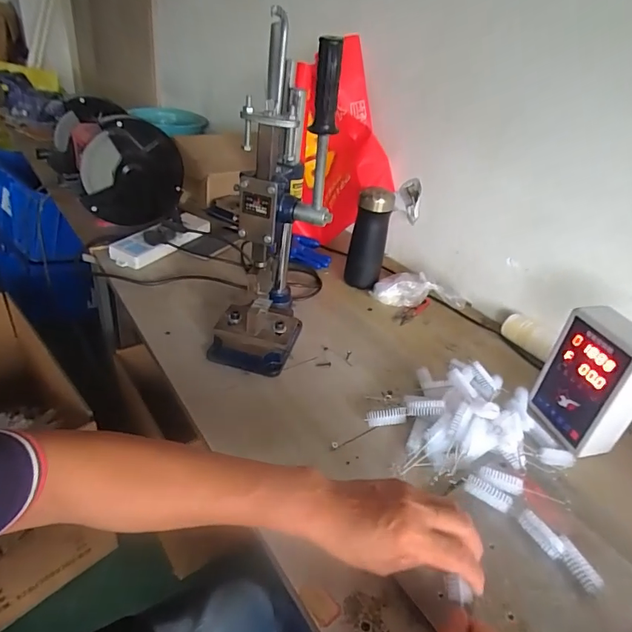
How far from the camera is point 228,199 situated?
1.17m

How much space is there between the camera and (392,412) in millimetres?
606

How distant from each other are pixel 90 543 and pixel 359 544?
3.095 ft

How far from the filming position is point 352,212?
1.05 meters

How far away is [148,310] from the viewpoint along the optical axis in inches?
30.37

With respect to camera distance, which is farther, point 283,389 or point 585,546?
point 283,389

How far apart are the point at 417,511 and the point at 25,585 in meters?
0.99

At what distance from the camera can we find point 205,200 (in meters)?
1.15

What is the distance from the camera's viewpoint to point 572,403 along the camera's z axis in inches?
23.59

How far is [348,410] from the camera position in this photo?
62.2 centimetres

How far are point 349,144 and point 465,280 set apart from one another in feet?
1.39

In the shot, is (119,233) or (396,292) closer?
(396,292)

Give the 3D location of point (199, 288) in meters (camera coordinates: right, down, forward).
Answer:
(-0.224, -0.055, 0.838)

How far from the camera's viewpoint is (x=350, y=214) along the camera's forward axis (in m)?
1.05

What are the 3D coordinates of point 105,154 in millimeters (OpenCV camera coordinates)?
(-452, -348, 921)

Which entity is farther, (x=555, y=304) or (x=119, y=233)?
(x=119, y=233)

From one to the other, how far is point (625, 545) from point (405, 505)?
318 mm

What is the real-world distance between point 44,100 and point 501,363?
1865 millimetres

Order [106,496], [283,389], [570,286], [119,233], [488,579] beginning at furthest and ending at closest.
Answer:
[119,233]
[570,286]
[283,389]
[488,579]
[106,496]

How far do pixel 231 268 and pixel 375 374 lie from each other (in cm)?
40.5

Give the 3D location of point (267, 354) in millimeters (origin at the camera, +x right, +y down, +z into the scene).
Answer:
(-73, 56, 663)

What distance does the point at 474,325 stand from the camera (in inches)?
33.83

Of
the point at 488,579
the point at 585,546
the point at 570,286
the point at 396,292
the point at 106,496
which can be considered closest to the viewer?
the point at 106,496
